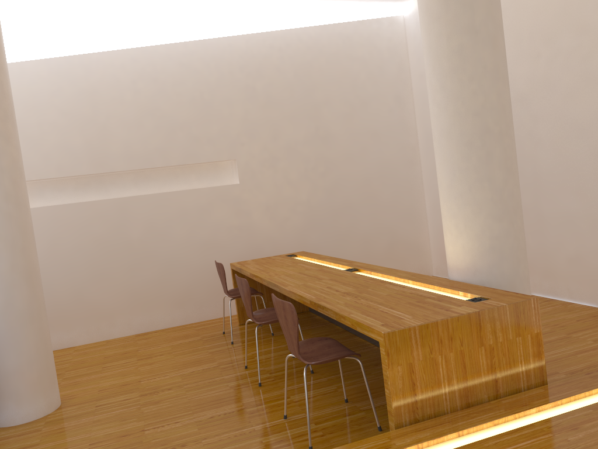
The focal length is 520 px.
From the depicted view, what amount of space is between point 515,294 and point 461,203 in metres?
0.60

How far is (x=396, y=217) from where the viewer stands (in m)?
6.13

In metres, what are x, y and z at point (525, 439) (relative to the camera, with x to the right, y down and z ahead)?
(0.79, 0.75, 1.81)

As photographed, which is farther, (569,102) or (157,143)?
(157,143)

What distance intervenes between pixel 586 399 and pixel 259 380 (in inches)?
74.4

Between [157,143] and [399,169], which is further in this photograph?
[399,169]

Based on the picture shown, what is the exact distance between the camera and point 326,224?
5.85 m

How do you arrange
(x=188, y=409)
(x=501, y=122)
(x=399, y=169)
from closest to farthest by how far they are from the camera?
(x=501, y=122) → (x=188, y=409) → (x=399, y=169)

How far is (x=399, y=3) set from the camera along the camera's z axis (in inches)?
237

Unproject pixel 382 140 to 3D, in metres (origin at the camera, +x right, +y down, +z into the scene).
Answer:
(0.97, -0.99, 6.05)

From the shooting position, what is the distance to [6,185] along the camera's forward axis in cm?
319

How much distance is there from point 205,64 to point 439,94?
10.8 feet

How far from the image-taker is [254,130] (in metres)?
5.57

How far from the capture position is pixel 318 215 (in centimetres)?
582

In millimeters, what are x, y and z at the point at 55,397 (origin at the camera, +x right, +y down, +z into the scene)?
(-1589, 1131, 3384)

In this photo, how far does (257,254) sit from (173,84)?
6.45ft

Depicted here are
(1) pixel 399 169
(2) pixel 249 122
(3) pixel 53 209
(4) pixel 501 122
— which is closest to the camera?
(4) pixel 501 122

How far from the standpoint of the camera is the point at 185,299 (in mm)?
5369

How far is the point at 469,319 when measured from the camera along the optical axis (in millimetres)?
2139

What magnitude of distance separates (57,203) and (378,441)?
4.35 meters

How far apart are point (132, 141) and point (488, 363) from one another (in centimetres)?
414

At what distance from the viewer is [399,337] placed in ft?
6.68

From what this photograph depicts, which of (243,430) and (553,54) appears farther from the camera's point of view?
(553,54)
